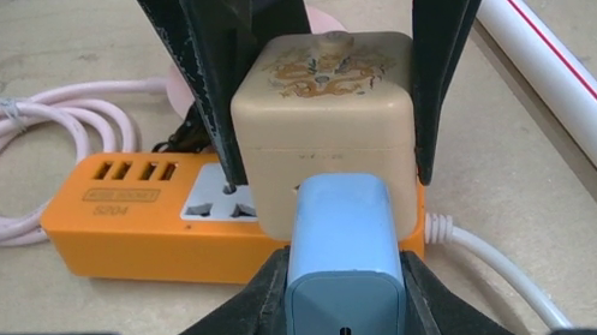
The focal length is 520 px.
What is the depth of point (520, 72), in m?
0.290
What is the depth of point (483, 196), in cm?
24.5
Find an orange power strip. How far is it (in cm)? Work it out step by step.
Position in the image: (123, 235)
Opposite edges: (161, 280), (165, 154)
Span in pixels = sqrt((165 - 161)**2 + (280 - 154)**2) = 126 px
Physical span ~ 5.5 cm
Depth = focal length * physical span / span in pixels = 520 * 5.5 / 126 = 22.7 cm
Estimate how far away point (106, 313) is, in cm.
22.8
